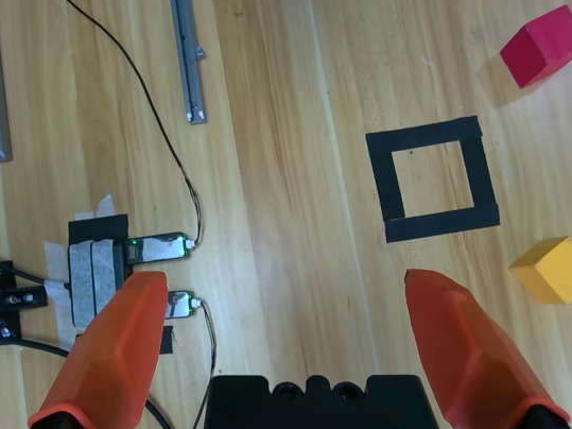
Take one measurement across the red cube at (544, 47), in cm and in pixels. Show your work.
Actual size ≈ 4.7 cm
Endpoints: (529, 22), (558, 69)
Size in pixels = sqrt((558 - 529)^2 + (69 - 22)^2) = 55 px
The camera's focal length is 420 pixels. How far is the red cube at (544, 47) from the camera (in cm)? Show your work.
Distance from the camera = focal length * actual size / size in pixels = 420 * 4.7 / 55 = 35.9 cm
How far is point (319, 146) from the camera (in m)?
0.38
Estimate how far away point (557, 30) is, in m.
0.34
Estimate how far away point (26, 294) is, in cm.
37.2
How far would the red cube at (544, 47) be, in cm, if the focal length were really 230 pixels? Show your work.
Distance from the camera = focal length * actual size / size in pixels = 230 * 4.7 / 55 = 19.7 cm
